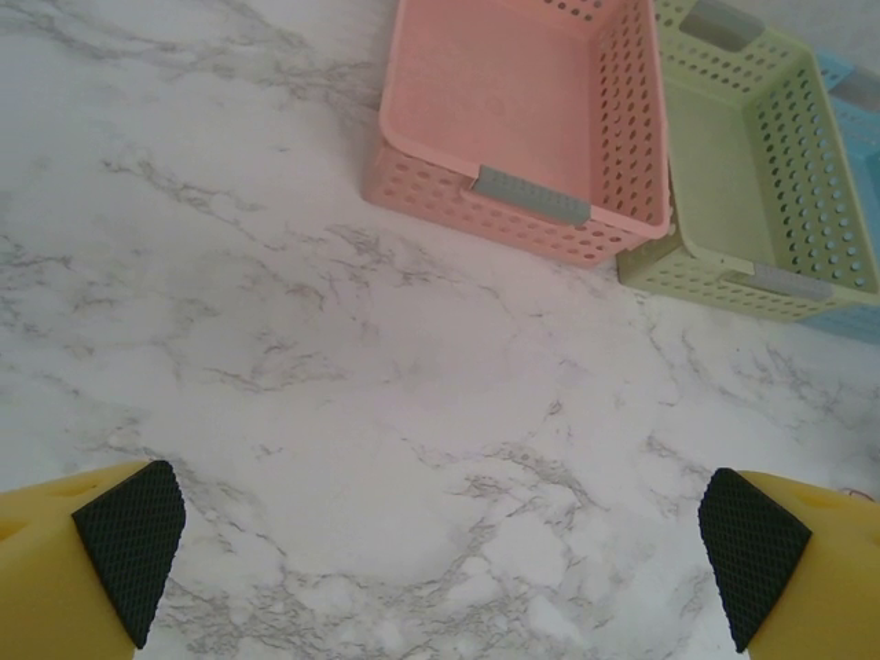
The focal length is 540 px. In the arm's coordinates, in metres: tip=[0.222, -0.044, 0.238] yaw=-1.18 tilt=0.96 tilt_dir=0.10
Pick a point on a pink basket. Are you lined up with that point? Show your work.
Pink basket: pixel (524, 116)
Going straight down, the gripper lands at: (287, 531)
Gap right in the image: about 0.160 m
Gap up in the image: about 0.345 m
Image right, in the arm's axes = (cos(yaw), sin(yaw)) = (cos(-1.18), sin(-1.18)) = (0.381, -0.925)
Image up, in the arm's axes = (-sin(yaw), cos(yaw)) = (0.925, 0.381)
Move = gap right * image right + gap up * image up = 0.160 * (0.381, -0.925) + 0.345 * (0.925, 0.381) = (0.380, -0.017) m
Goal = tip + move = (0.222, -0.044) + (0.380, -0.017) = (0.602, -0.061) m
Distance to move = sqrt(0.380^2 + (-0.017)^2) = 0.380 m
Lined up (within 0.02 m)? 0.380 >= 0.02, so no
